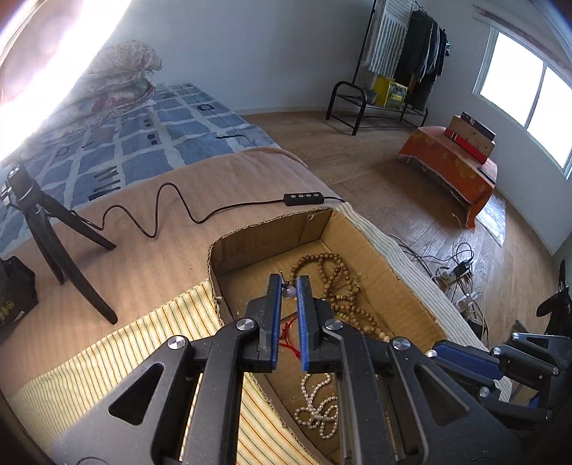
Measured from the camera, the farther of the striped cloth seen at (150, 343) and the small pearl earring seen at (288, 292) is the striped cloth.
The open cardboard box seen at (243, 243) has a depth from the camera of 236 mm.
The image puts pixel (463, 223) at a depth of 1043 mm.
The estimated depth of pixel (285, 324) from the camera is 222 mm.
